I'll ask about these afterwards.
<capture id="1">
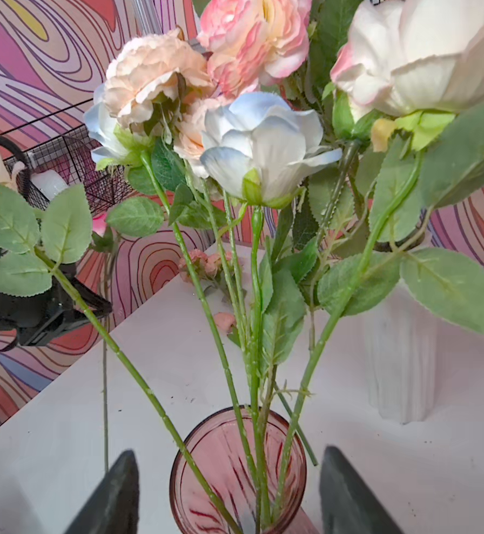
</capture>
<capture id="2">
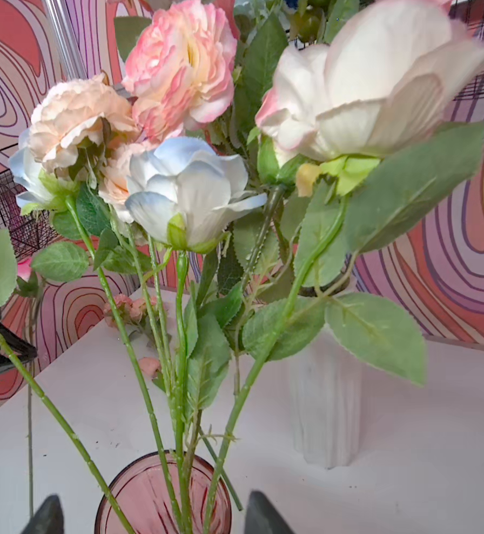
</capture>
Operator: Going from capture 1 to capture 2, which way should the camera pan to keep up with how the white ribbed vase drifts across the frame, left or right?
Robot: left
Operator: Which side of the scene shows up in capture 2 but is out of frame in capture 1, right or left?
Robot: right
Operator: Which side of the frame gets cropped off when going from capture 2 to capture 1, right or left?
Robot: right
